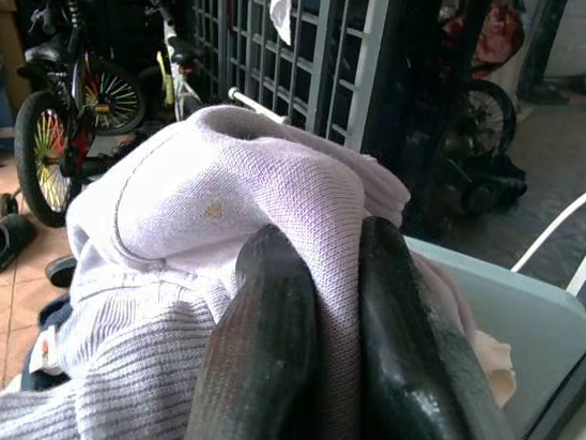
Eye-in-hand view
lens-to-spot at column 328, row 73 distance: 1231 millimeters
the ribbed lavender sweater located at column 212, row 238 camera range: 101 millimeters
dist the ribbed lavender sweater located at column 212, row 238 to the spot at column 64, row 105: 1584 millimeters
shallower of the spot at column 343, row 218 and the spot at column 167, row 312: the spot at column 343, row 218
